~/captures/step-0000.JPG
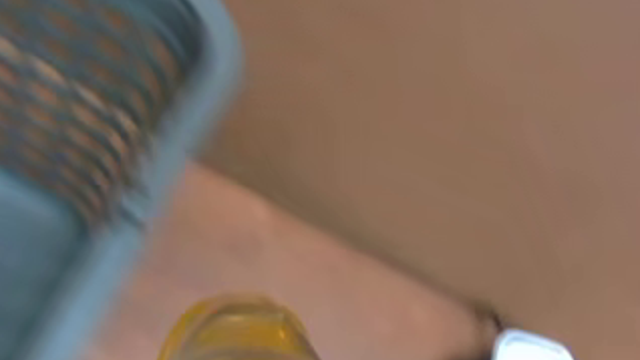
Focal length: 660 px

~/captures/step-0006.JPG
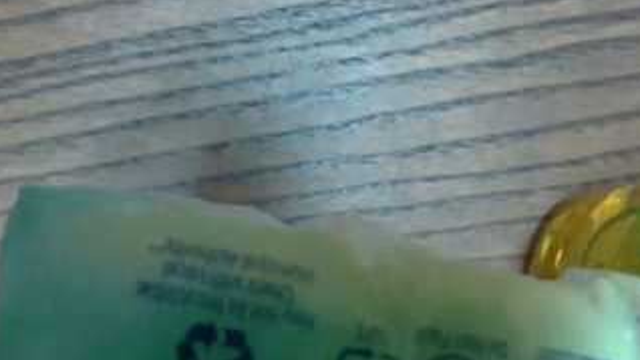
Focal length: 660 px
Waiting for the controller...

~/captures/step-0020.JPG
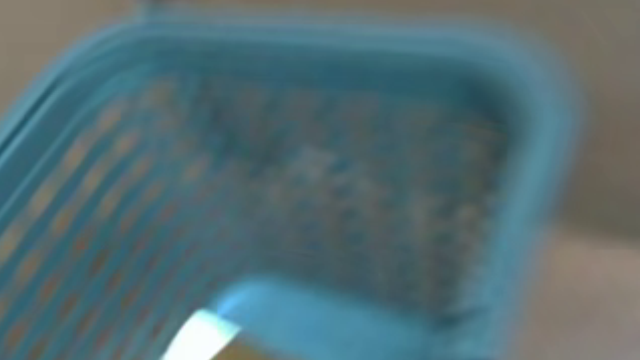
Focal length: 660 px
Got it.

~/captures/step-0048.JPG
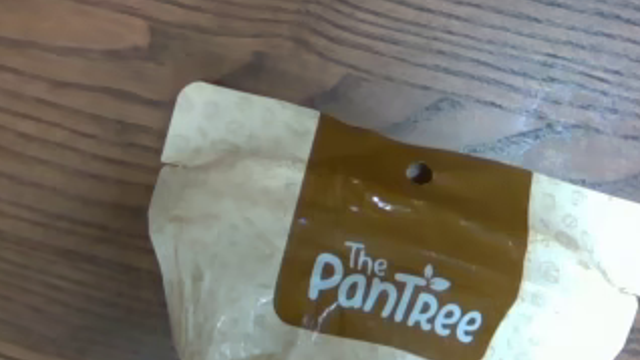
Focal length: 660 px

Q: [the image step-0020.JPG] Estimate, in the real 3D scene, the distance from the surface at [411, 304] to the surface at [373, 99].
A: 191 mm
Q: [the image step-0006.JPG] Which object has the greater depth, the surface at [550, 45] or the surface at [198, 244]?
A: The surface at [550, 45]
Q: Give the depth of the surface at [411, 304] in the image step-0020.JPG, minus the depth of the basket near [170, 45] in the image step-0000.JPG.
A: 97 mm
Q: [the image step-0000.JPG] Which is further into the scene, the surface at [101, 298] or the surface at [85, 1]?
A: The surface at [85, 1]
